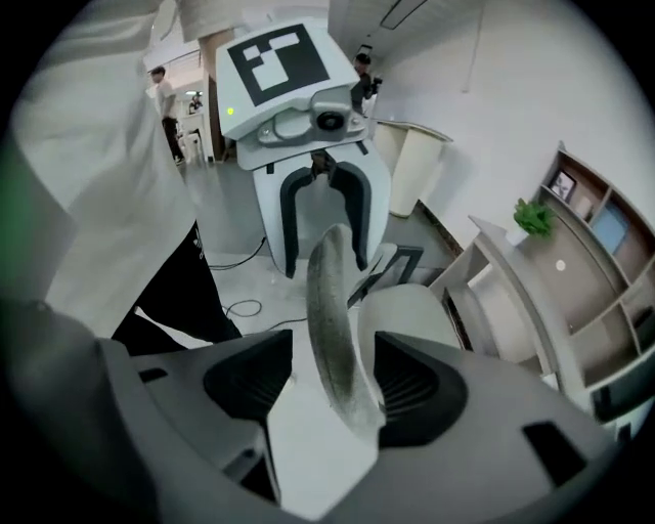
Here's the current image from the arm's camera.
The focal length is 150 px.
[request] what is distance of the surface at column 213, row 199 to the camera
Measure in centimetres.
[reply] About 132.5 cm from the camera.
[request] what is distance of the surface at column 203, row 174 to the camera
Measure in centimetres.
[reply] About 163.2 cm from the camera.
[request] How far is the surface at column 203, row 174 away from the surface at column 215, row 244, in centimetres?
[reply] It comes to 153.7 cm.
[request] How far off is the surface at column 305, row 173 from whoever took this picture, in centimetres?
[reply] It's about 11.1 cm away.
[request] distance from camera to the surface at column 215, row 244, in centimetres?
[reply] I'd estimate 101.6 cm.
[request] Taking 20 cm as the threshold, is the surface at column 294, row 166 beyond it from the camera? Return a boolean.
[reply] False
